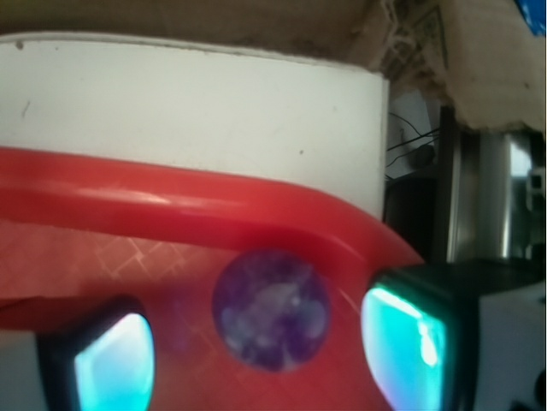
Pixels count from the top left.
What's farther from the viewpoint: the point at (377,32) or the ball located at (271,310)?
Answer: I'd go with the point at (377,32).
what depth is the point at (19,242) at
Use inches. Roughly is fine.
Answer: 3 inches.
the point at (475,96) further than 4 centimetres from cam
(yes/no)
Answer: Yes.
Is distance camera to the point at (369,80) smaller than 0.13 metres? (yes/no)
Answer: Yes.
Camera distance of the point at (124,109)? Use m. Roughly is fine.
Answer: Estimated at 0.09 metres.
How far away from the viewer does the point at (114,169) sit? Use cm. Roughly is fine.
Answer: Somewhere near 7 centimetres.
